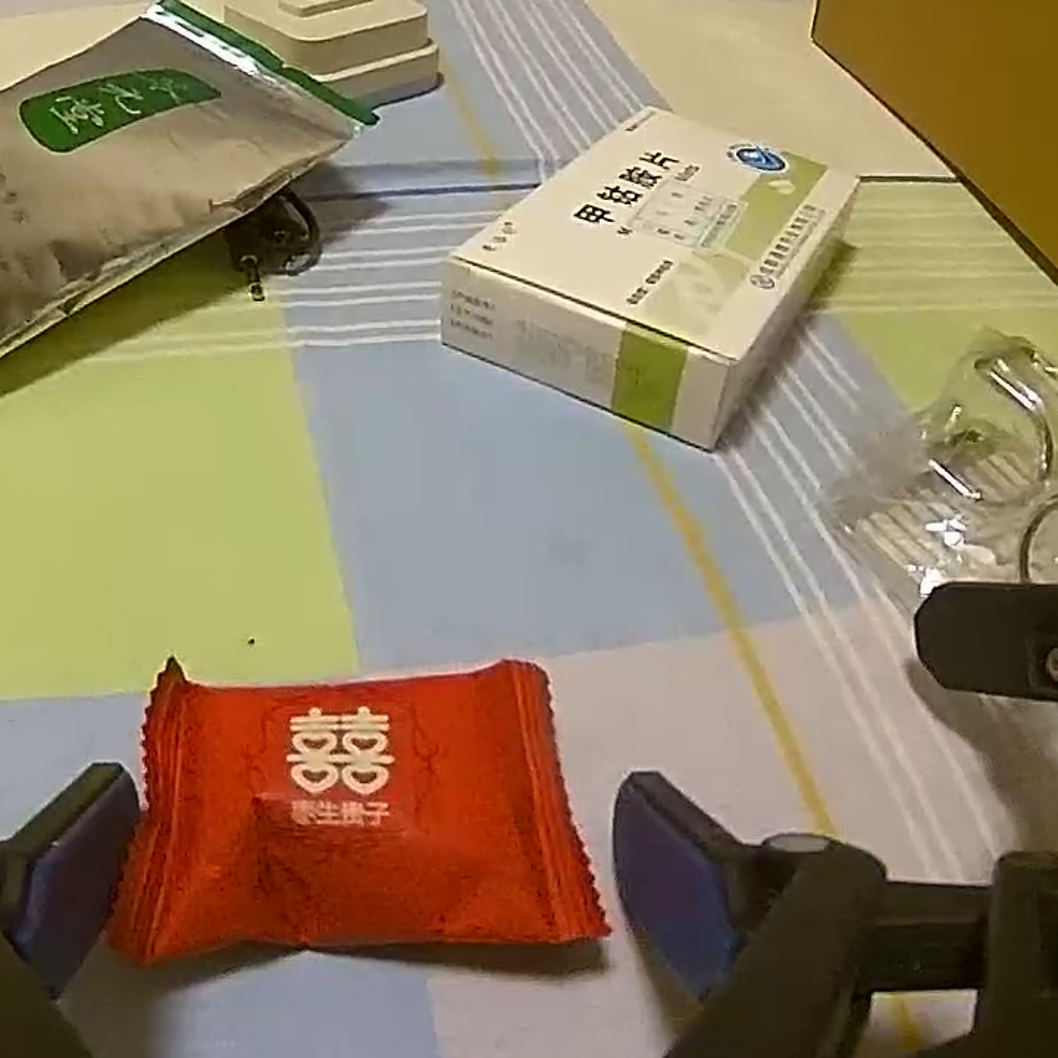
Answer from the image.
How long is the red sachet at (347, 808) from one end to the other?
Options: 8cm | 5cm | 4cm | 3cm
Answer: 5cm
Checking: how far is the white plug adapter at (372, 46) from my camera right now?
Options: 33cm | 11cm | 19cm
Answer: 33cm
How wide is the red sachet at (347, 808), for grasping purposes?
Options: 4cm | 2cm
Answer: 4cm
